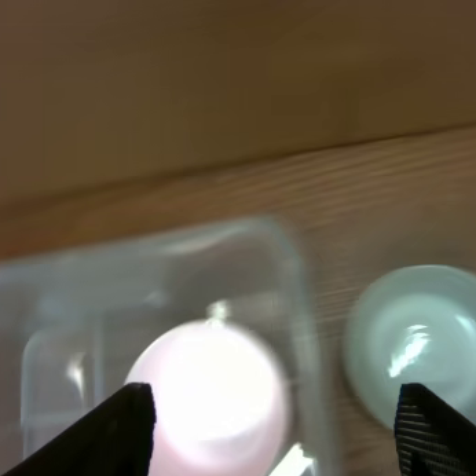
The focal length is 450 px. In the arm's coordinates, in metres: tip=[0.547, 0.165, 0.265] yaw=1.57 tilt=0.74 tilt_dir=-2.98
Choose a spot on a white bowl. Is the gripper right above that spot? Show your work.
White bowl: pixel (438, 332)
Where the gripper would land: (318, 391)
Gap right in the picture ~ 0.095 m
Gap up in the picture ~ 0.045 m
Picture right, in the arm's axes = (cos(yaw), sin(yaw)) = (cos(1.57), sin(1.57)) = (0.001, 1.000)
Picture up, in the arm's axes = (-sin(yaw), cos(yaw)) = (-1.000, 0.001)
Move = gap right * picture right + gap up * picture up = 0.095 * (0.001, 1.000) + 0.045 * (-1.000, 0.001) = (-0.045, 0.095) m
New position = tip + move = (0.547, 0.165) + (-0.045, 0.095) = (0.502, 0.260) m
Distance to move = sqrt((-0.045)**2 + 0.095**2) = 0.105 m
Lined up (within 0.02 m)? 0.105 >= 0.02, so no
